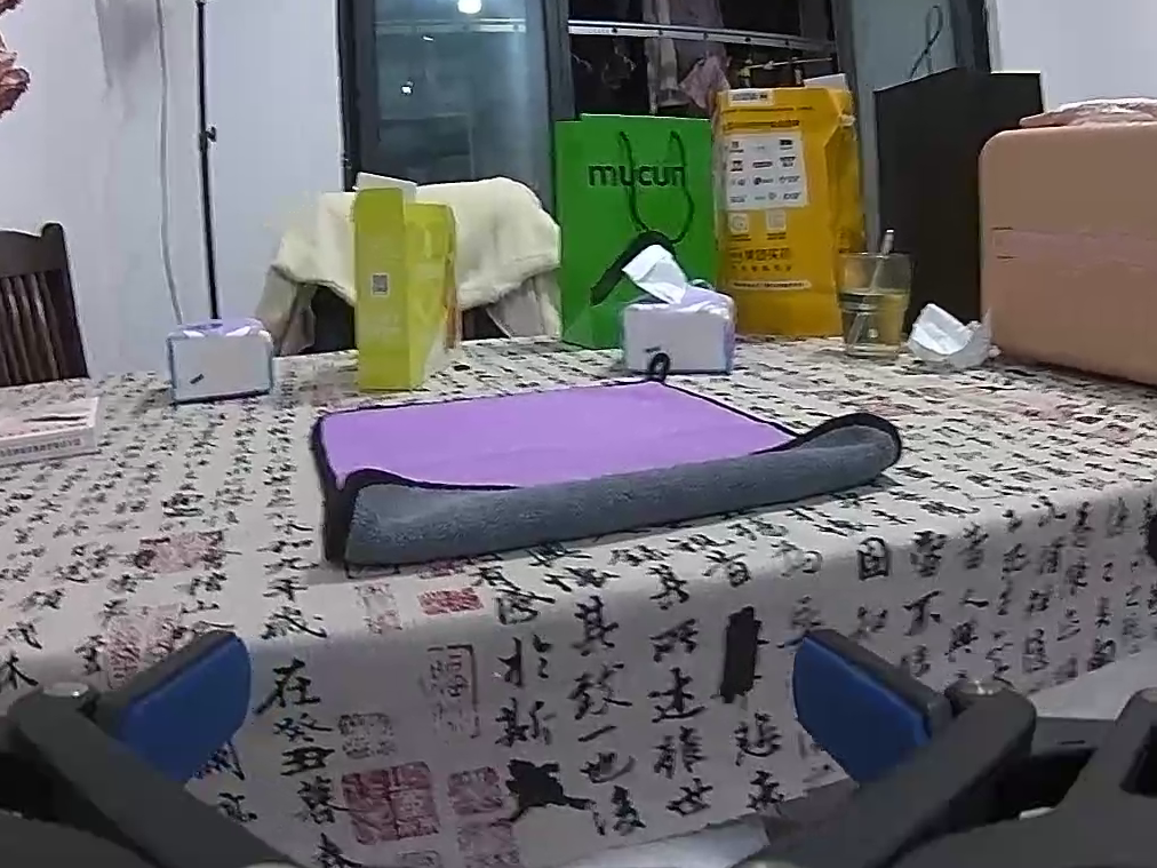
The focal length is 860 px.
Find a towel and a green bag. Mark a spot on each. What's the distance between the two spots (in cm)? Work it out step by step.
Towel: at (505, 235), depth: about 175.7 cm
Green bag: at (632, 178), depth: about 95.5 cm
Gap across the image: about 20.0 cm
Depth gap = 175.7 - 95.5 = 80.2 cm
Straight-line distance = sqrt(gap across the image^2 + depth gap^2) = sqrt(20.0^2 + 80.2^2) = 82.7 cm
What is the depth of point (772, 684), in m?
0.344
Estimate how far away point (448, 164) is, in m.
2.461
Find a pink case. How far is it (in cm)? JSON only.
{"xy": [1134, 245], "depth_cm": 59.3}
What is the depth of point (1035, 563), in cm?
37.5
